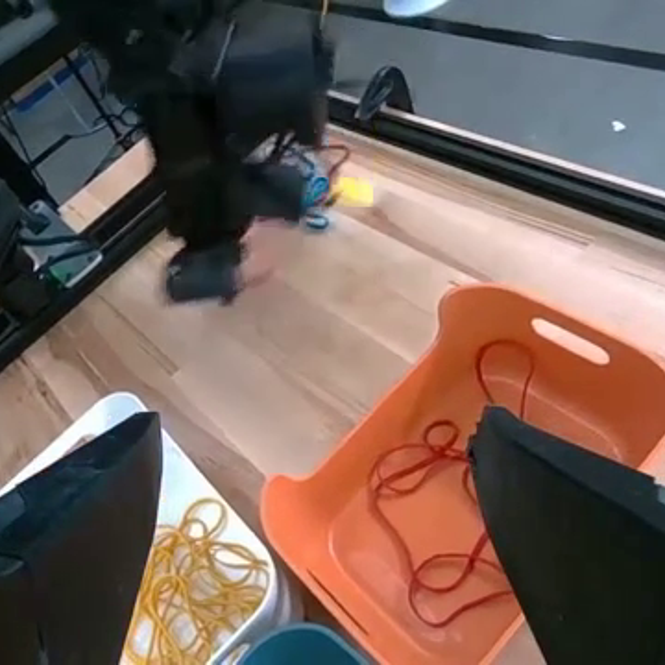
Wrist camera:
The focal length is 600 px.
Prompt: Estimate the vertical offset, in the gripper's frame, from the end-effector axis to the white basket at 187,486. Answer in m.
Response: 0.210 meters down

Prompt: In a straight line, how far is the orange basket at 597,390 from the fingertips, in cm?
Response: Around 30.9 centimeters

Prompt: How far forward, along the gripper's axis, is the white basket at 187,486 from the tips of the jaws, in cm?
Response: Around 28.4 centimeters

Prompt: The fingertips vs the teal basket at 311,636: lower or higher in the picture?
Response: Higher

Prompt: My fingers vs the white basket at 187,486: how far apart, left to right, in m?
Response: 0.071 meters to the left

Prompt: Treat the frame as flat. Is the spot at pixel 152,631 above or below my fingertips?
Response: Below

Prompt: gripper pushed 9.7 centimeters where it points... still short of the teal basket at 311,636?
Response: Yes

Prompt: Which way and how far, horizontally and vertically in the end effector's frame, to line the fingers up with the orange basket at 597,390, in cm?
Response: 18.5 centimeters to the right, 10.2 centimeters down

